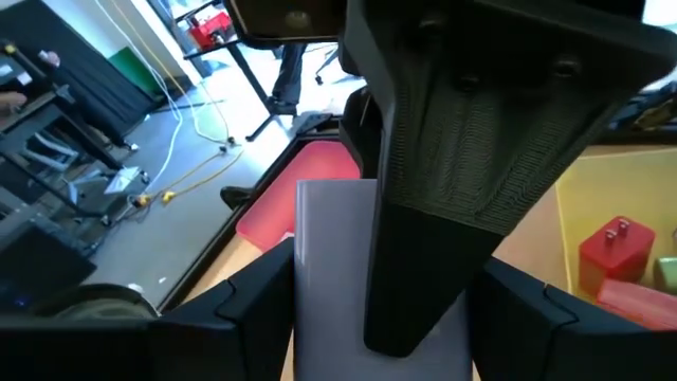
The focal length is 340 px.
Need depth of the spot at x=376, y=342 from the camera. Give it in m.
0.08

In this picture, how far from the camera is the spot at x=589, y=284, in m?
0.28

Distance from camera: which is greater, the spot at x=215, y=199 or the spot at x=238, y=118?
spot at x=238, y=118

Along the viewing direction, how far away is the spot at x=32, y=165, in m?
2.82

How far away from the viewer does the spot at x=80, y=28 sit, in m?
3.86

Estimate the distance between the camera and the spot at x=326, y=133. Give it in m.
0.65

